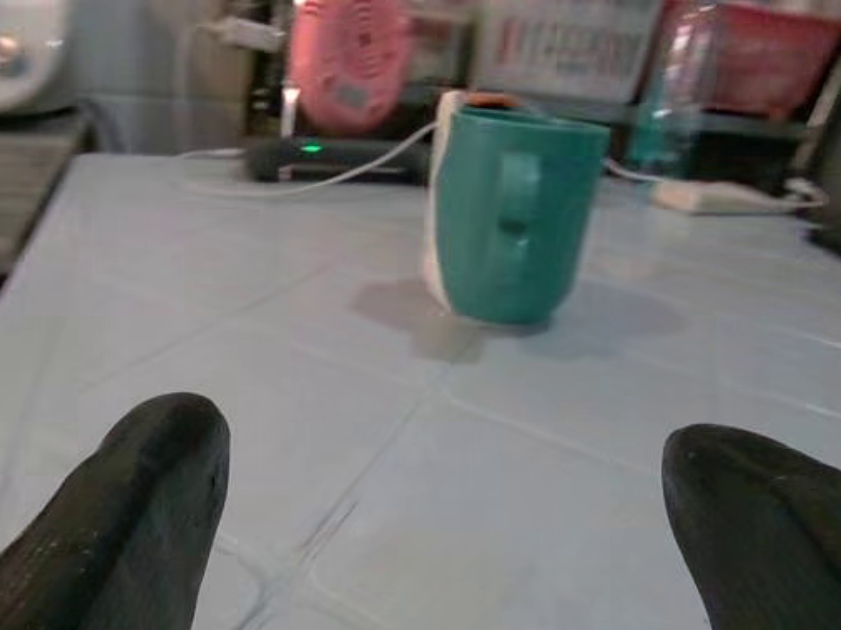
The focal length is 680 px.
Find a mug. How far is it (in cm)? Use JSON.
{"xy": [514, 210], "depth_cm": 27.3}
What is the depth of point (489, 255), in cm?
28.5
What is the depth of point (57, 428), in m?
0.220
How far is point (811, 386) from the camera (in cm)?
31.1
